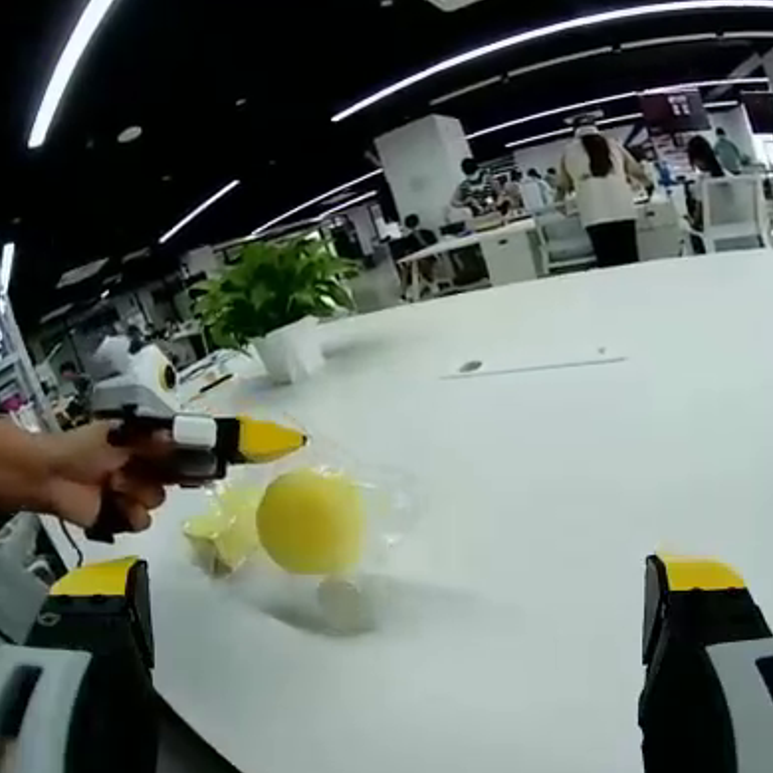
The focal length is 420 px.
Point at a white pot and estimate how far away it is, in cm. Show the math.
Location: (290, 353)
Endpoints: (265, 364), (318, 343)
Apparent span = √((318 − 265)² + (364 − 343)²) = 57 px
Real span ≈ 13.1 cm
Distance from the camera = focal length × real span / apparent span = 420 × 13.1 / 57 = 96.5 cm
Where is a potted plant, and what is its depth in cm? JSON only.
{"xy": [268, 300], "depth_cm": 82.6}
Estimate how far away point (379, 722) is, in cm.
18.5
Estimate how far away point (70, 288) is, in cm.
455.9
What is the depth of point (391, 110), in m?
4.663
